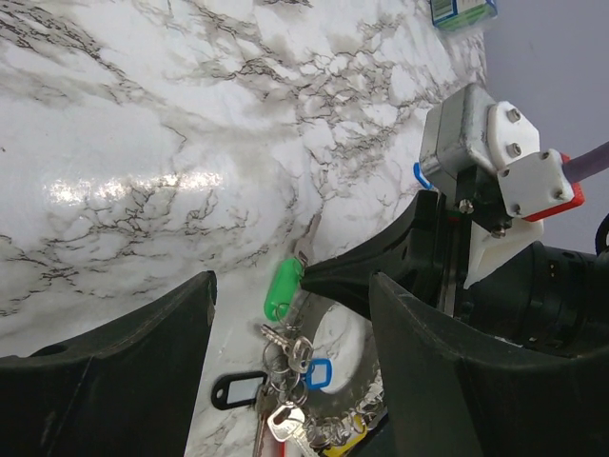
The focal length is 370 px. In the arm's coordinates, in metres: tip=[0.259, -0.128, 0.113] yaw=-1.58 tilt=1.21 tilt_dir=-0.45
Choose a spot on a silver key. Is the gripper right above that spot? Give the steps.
Silver key: pixel (286, 423)
Going straight down, the gripper lands at: (167, 281)
Gap right in the image ≈ 0.097 m
Gap up in the image ≈ -0.103 m
Image right, in the arm's axes = (cos(yaw), sin(yaw)) = (cos(-1.58), sin(-1.58)) = (-0.009, -1.000)
Image up, in the arm's axes = (-sin(yaw), cos(yaw)) = (1.000, -0.009)
Move = gap right · image right + gap up · image up = 0.097 · (-0.009, -1.000) + (-0.103) · (1.000, -0.009) = (-0.104, -0.096) m
Target = tip + move = (0.259, -0.128) + (-0.104, -0.096) = (0.155, -0.224) m
Length of the move = √((-0.104)² + (-0.096)²) = 0.142 m
Lined up (within 0.02 m)? 0.142 ≥ 0.02, so no
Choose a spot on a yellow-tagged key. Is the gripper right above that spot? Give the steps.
Yellow-tagged key: pixel (354, 442)
Going straight down, the gripper lands at: (167, 281)
Gap right in the image ≈ 0.197 m
Gap up in the image ≈ -0.149 m
Image right, in the arm's axes = (cos(yaw), sin(yaw)) = (cos(-1.58), sin(-1.58)) = (-0.009, -1.000)
Image up, in the arm's axes = (-sin(yaw), cos(yaw)) = (1.000, -0.009)
Move = gap right · image right + gap up · image up = 0.197 · (-0.009, -1.000) + (-0.149) · (1.000, -0.009) = (-0.151, -0.196) m
Target = tip + move = (0.259, -0.128) + (-0.151, -0.196) = (0.108, -0.324) m
Length of the move = √((-0.151)² + (-0.196)²) = 0.247 m
Lined up (within 0.02 m)? 0.247 ≥ 0.02, so no
